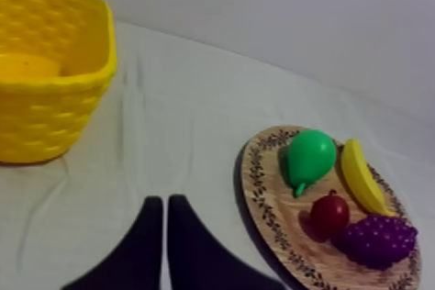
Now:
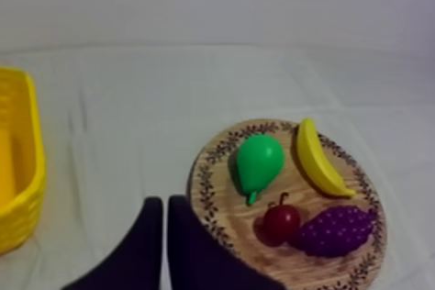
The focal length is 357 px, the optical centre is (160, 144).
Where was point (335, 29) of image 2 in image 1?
[379, 81]
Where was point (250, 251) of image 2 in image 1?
[296, 238]
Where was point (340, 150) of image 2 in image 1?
[378, 177]
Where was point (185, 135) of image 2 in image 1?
[237, 121]
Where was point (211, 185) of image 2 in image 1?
[261, 167]
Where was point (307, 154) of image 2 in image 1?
[353, 167]
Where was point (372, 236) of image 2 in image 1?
[408, 258]
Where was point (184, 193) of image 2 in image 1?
[231, 167]
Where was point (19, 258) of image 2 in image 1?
[39, 176]
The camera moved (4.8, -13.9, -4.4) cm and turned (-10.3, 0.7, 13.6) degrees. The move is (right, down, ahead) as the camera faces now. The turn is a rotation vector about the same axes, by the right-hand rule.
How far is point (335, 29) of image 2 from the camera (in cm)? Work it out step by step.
In image 1: (379, 81)
Lens distortion: too large to triangulate
Depth by eye ≈ 78.5 cm
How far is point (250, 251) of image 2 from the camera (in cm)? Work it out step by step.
In image 1: (296, 238)
Lens distortion: too large to triangulate
Depth by eye ≈ 43.5 cm
